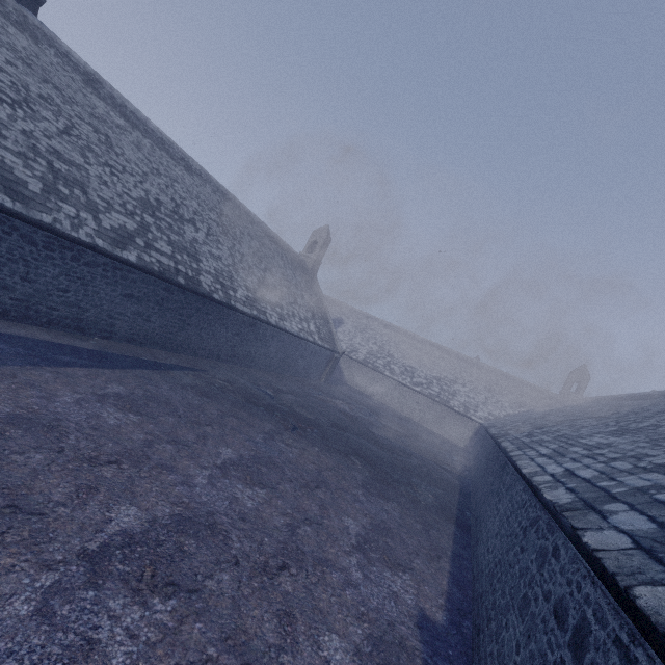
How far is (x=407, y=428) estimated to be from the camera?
2631cm

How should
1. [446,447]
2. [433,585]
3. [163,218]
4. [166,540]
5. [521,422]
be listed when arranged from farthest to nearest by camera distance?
[446,447]
[521,422]
[163,218]
[433,585]
[166,540]

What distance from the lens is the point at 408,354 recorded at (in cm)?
3919

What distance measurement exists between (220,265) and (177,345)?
4.58 metres

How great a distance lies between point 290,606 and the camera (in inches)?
180

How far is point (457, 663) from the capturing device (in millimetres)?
5027

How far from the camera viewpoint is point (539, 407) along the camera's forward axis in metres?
31.8

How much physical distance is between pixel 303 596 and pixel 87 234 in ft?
36.4

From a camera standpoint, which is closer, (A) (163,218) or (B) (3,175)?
(B) (3,175)

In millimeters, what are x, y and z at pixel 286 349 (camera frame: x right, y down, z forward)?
(-3062, 1135, 22016)

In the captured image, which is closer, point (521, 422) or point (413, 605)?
point (413, 605)

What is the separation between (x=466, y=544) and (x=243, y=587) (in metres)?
7.59

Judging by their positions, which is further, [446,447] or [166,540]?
[446,447]

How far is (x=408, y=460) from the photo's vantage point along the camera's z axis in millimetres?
16062

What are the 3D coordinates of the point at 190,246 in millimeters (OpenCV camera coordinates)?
(-6312, -3815, 14797)

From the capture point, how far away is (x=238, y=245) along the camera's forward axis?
19.3 metres

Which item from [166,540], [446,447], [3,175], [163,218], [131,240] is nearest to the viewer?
[166,540]

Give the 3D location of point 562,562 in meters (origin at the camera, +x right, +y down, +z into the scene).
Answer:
(2.68, 2.68, 3.87)

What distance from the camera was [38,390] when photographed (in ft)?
22.0

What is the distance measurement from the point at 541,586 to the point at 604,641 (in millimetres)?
1692

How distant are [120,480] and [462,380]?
35.6 m

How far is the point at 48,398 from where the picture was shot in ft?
21.6

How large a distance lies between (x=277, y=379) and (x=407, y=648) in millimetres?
15835
